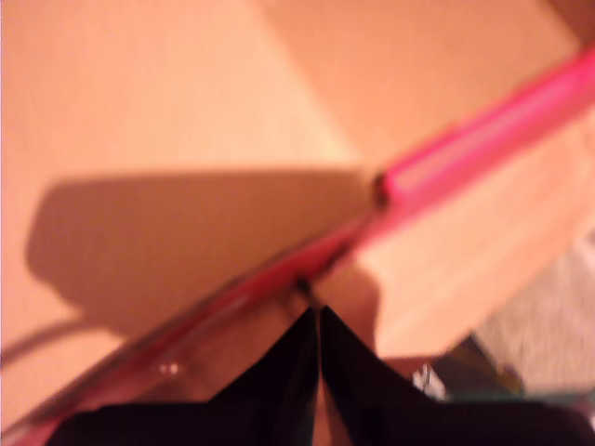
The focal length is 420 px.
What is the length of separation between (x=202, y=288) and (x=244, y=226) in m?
0.034

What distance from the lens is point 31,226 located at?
187mm

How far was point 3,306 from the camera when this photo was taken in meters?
0.177

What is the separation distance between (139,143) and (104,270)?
0.062 metres

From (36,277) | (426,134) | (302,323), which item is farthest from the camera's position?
(426,134)

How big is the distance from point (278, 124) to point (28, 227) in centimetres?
12.3

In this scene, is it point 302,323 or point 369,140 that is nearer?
point 302,323

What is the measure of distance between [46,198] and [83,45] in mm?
81

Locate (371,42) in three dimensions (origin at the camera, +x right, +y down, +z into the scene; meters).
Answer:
(0.034, -0.103, 0.230)

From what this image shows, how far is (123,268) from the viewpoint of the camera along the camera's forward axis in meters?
0.186

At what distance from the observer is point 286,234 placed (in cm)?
19.8

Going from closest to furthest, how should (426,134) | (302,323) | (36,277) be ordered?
(302,323) → (36,277) → (426,134)

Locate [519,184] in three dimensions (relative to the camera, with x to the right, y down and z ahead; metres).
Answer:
(0.109, -0.024, 0.218)

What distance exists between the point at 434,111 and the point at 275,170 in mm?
91

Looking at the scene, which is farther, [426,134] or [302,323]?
[426,134]

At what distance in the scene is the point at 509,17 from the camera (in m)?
0.241

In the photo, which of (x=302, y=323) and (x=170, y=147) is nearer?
(x=302, y=323)

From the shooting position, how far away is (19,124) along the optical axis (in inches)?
7.80

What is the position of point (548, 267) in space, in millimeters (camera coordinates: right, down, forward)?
(118, 18, 209)

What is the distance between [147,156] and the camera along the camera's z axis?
7.89 inches

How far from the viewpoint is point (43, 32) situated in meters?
0.211

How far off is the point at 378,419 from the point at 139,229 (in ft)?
0.526

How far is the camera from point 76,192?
0.632 ft
